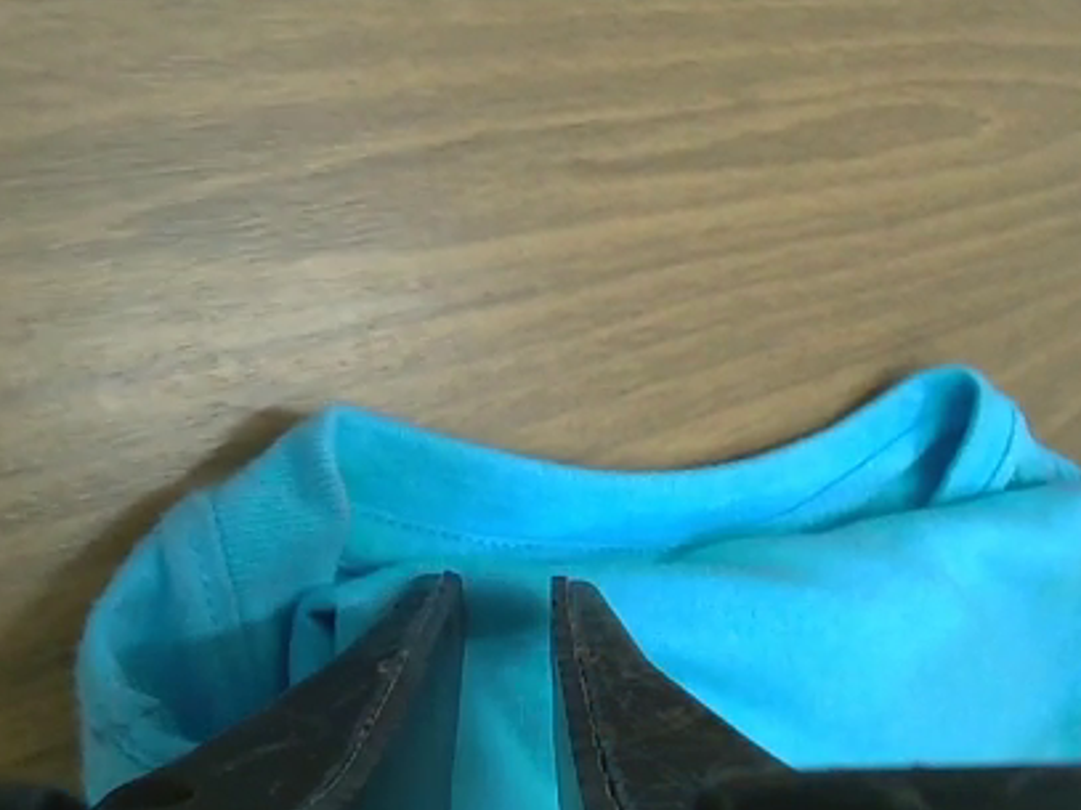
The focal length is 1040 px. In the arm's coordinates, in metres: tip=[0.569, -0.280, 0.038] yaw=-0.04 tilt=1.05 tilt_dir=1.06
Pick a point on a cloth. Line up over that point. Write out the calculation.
Cloth: pixel (904, 588)
Where the gripper would land: (476, 594)
Gap right in the image ≈ 0.091 m
Gap up in the image ≈ -0.004 m
Image right, in the arm's axes = (cos(yaw), sin(yaw)) = (cos(-0.04), sin(-0.04)) = (0.999, -0.040)
Image up, in the arm's axes = (-sin(yaw), cos(yaw)) = (0.040, 0.999)
Move = gap right * image right + gap up * image up = 0.091 * (0.999, -0.040) + (-0.004) * (0.040, 0.999) = (0.091, -0.008) m
Goal = tip + move = (0.569, -0.280) + (0.091, -0.008) = (0.660, -0.288) m
Distance to move = sqrt(0.091^2 + (-0.008)^2) = 0.091 m
Already lined up (within 0.02 m)? 0.091 >= 0.02, so no
